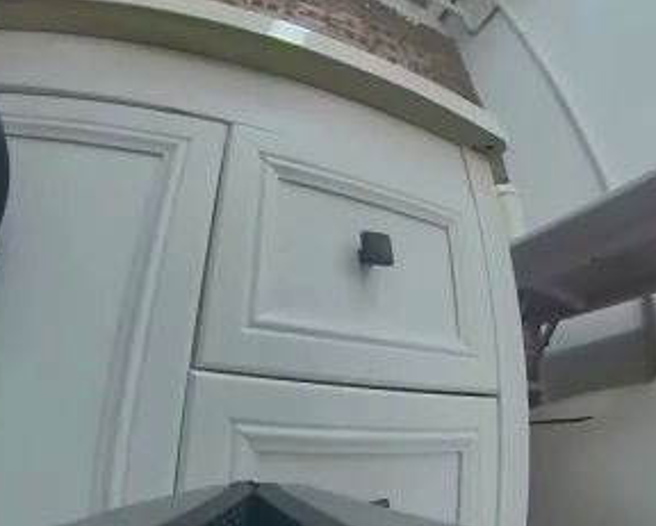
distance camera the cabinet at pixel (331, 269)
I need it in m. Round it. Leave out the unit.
0.29

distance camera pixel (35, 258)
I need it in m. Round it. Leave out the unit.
0.19

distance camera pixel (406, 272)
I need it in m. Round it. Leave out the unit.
0.32

